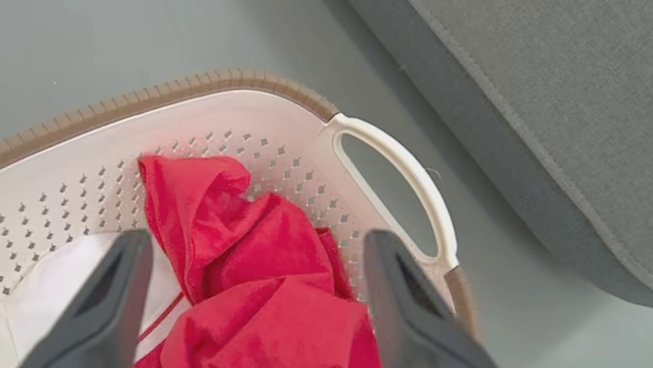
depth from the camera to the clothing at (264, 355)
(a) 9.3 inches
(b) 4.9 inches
a
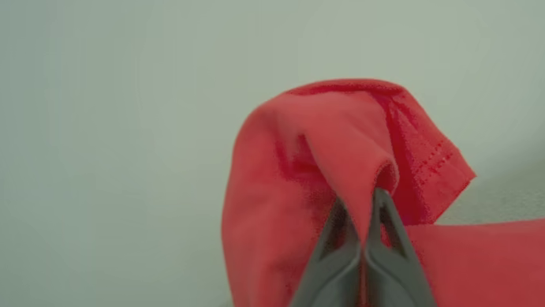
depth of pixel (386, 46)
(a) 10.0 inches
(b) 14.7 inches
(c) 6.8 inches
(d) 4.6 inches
b
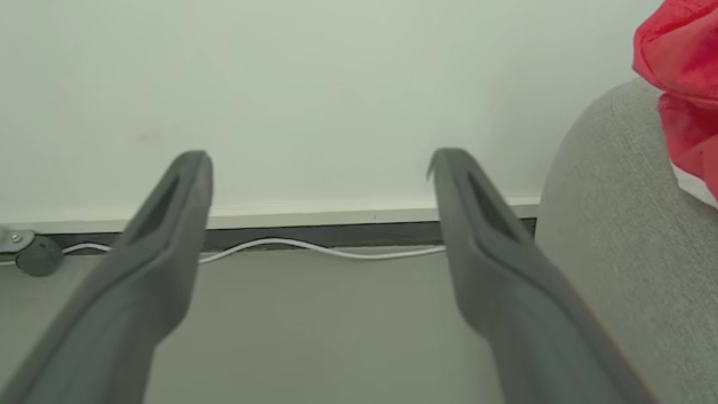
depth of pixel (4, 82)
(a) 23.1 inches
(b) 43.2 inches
a
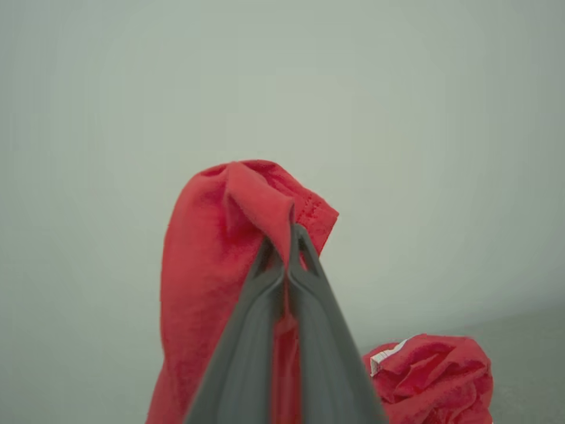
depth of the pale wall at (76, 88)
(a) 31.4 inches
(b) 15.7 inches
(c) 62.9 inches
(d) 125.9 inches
b
